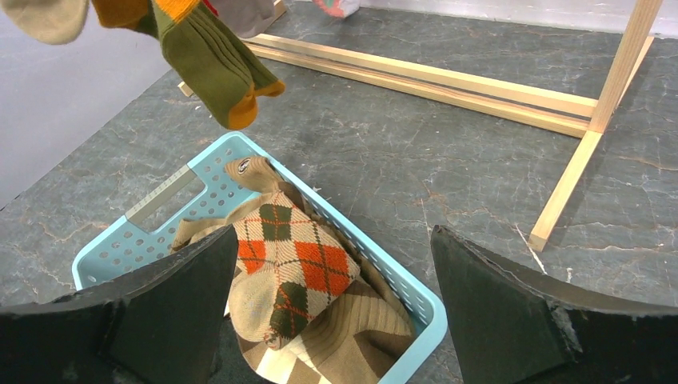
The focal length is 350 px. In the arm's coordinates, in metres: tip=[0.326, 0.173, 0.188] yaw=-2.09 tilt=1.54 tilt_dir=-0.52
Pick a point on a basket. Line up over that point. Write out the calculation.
Basket: pixel (125, 248)
Going straight down, the gripper lands at: (381, 317)
Offset right in the image ~ -0.260 m
Offset up in the image ~ 0.094 m
Image right, in the arm's axes = (cos(yaw), sin(yaw)) = (cos(-2.09), sin(-2.09)) = (-0.496, -0.868)
Image up, in the arm's axes = (-sin(yaw), cos(yaw)) = (0.868, -0.496)
Move = offset right * image right + offset up * image up = -0.260 * (-0.496, -0.868) + 0.094 * (0.868, -0.496) = (0.211, 0.179) m
New position = tip + move = (0.326, 0.173) + (0.211, 0.179) = (0.537, 0.352) m
Distance to move = sqrt(0.211**2 + 0.179**2) = 0.277 m
Lined up before moving (within 0.02 m)? 0.277 >= 0.02, so no
